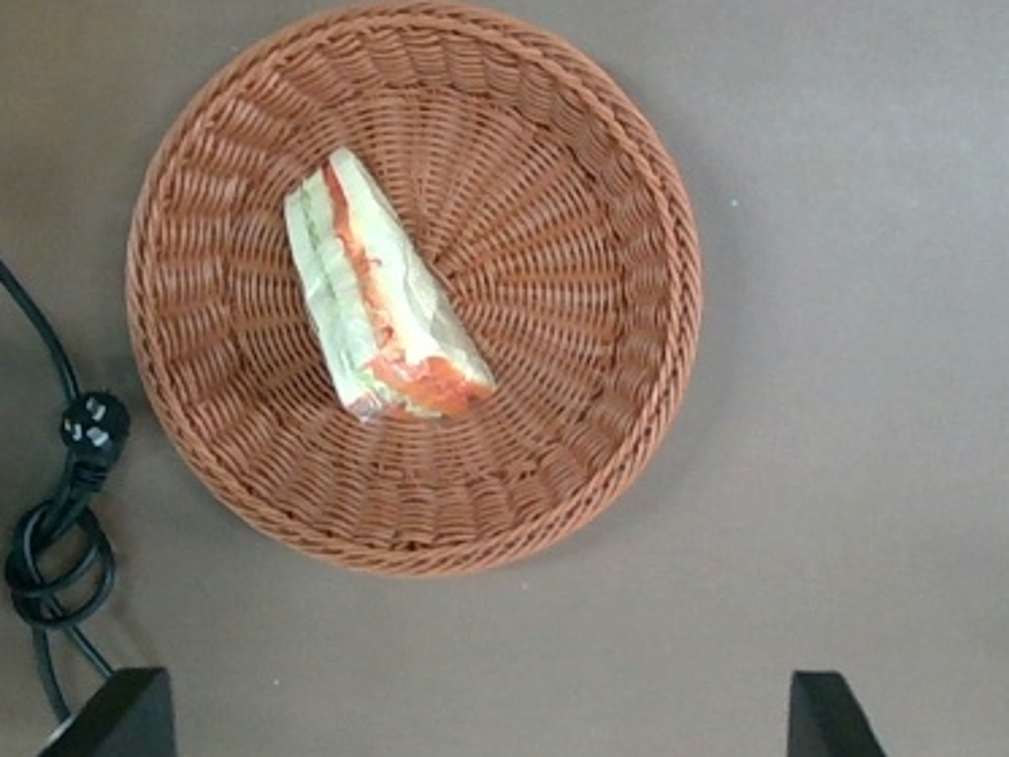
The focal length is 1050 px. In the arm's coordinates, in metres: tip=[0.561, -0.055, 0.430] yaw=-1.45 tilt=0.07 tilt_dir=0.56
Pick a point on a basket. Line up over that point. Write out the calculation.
Basket: at (588, 206)
Where the gripper would land: (564, 369)
Gap right in the picture ≈ 0.014 m
Gap up in the picture ≈ 0.088 m
Picture right, in the arm's axes = (cos(yaw), sin(yaw)) = (cos(-1.45), sin(-1.45)) = (0.121, -0.993)
Picture up, in the arm's axes = (-sin(yaw), cos(yaw)) = (0.993, 0.121)
Move = gap right × picture right + gap up × picture up = 0.014 × (0.121, -0.993) + 0.088 × (0.993, 0.121) = (0.089, -0.003) m
Goal = tip + move = (0.561, -0.055) + (0.089, -0.003) = (0.650, -0.058) m
Distance to move = √(0.089² + (-0.003)²) = 0.089 m
Lined up before moving (within 0.02 m)? 0.089 ≥ 0.02, so no
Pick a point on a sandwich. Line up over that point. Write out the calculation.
Sandwich: at (385, 293)
Where the gripper would land: (564, 369)
Gap right in the picture ≈ -0.079 m
Gap up in the picture ≈ 0.047 m
Picture right, in the arm's axes = (cos(yaw), sin(yaw)) = (cos(-1.45), sin(-1.45)) = (0.121, -0.993)
Picture up, in the arm's axes = (-sin(yaw), cos(yaw)) = (0.993, 0.121)
Move = gap right × picture right + gap up × picture up = -0.079 × (0.121, -0.993) + 0.047 × (0.993, 0.121) = (0.037, 0.084) m
Goal = tip + move = (0.561, -0.055) + (0.037, 0.084) = (0.598, 0.029) m
Distance to move = √(0.037² + 0.084²) = 0.092 m
Lined up before moving (within 0.02 m)? 0.092 ≥ 0.02, so no
